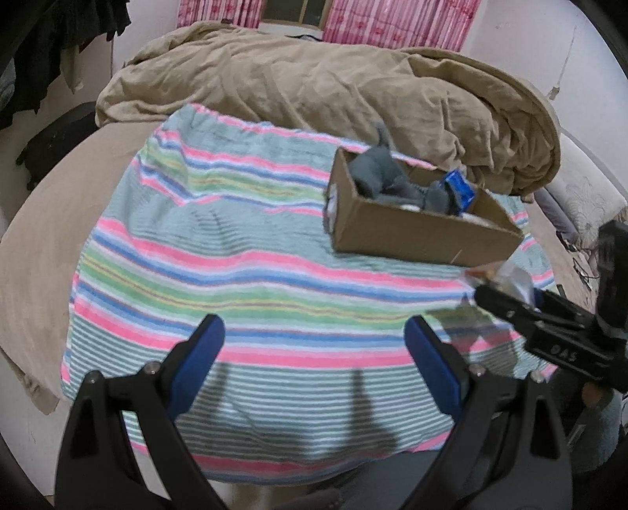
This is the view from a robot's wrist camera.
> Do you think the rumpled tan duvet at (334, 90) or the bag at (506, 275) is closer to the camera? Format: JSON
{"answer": "bag"}
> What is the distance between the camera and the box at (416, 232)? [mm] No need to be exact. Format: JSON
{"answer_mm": 213}
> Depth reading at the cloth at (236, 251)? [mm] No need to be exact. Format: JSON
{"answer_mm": 211}
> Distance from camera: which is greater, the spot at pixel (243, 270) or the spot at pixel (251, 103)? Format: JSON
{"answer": "spot at pixel (251, 103)"}
